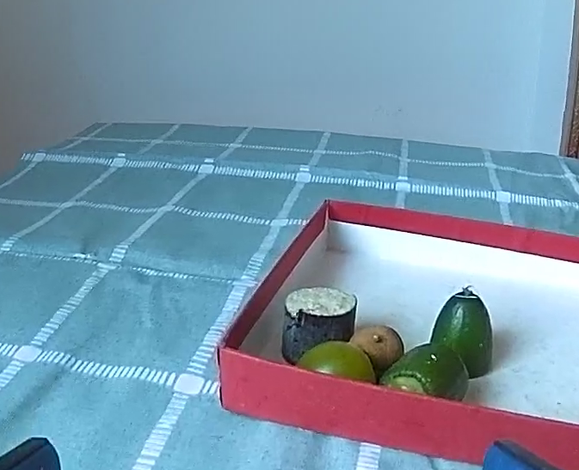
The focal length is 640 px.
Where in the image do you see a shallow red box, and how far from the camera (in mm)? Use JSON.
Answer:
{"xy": [464, 428], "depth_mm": 235}

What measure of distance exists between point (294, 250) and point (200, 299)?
6.2cm

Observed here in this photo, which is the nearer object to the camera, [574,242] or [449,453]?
[449,453]

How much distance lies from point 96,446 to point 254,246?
8.41 inches

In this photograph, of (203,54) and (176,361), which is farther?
(203,54)

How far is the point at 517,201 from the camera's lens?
1.792ft

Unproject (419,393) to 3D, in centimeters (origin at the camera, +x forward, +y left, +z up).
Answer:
(24.2, -5.1, -6.1)

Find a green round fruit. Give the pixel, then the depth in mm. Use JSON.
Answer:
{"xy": [336, 361], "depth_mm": 260}

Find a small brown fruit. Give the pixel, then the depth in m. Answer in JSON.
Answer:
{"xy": [378, 342], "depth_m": 0.281}

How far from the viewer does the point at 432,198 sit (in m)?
0.540

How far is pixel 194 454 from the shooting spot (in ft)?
0.820

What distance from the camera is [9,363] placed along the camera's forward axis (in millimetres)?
299

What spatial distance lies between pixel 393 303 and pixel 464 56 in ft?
2.094

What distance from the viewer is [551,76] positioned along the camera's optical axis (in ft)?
2.887

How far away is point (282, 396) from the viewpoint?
0.258 meters

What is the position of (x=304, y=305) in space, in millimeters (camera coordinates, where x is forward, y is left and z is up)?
(293, -7, -32)

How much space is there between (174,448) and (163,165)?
38.6cm

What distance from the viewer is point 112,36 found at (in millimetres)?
862

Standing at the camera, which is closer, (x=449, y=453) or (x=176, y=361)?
(x=449, y=453)

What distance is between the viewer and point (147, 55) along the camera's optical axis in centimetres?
87.8
